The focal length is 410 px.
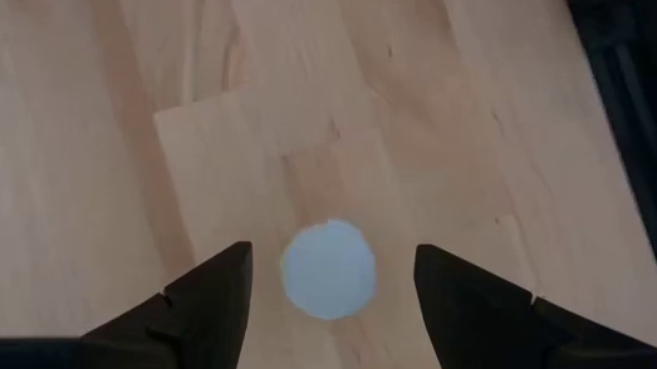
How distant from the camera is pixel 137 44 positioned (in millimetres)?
178

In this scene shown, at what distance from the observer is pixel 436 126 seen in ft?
0.639

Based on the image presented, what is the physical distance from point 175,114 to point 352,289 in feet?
0.378

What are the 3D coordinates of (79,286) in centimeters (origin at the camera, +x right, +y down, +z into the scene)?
(-10.7, 4.4, 16.6)

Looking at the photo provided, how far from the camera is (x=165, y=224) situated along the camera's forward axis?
0.174 metres

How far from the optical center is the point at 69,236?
16.7 cm

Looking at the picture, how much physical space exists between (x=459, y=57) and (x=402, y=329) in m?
0.131

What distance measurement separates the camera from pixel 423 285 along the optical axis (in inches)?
4.00

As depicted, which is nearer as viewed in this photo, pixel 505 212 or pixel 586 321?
pixel 586 321

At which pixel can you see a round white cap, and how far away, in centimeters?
[328,267], 11.6 centimeters

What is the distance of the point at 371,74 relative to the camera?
192 mm

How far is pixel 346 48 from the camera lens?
19.1 cm

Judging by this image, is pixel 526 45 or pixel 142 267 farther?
pixel 526 45

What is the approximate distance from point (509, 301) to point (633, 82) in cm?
18.6

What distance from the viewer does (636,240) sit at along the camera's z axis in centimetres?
20.5

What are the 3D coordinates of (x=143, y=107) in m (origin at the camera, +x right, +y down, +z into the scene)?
(-0.082, -0.034, 0.176)

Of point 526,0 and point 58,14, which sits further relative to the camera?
point 526,0

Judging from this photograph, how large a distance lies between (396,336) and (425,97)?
0.112 metres
